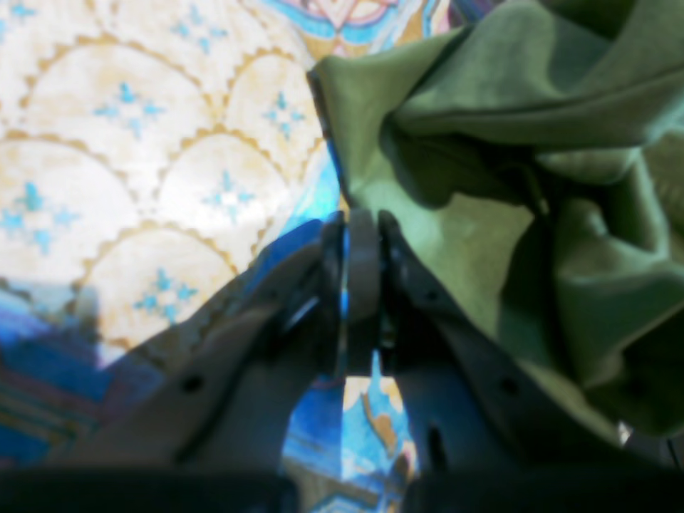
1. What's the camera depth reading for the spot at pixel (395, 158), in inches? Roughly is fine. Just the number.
5
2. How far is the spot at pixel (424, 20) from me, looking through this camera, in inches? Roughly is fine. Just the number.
6
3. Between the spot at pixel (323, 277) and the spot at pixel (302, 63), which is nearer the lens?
spot at pixel (323, 277)
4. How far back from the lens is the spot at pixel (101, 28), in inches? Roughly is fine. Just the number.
3
